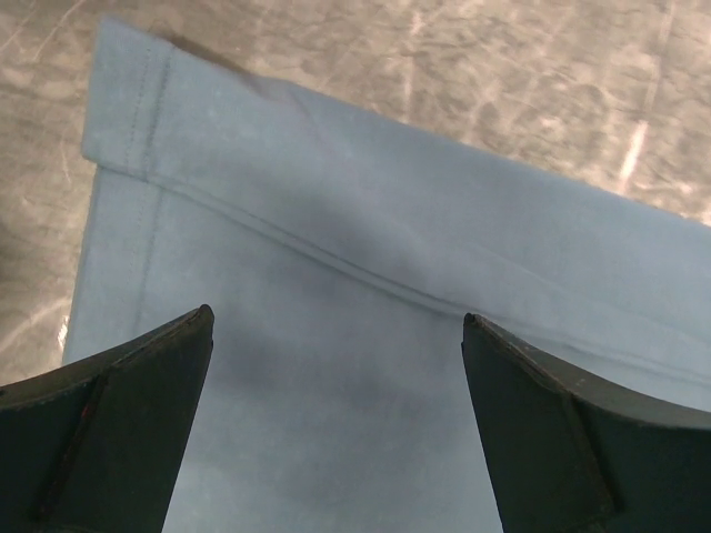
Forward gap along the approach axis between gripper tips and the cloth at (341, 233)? Approx. 0.056 metres.
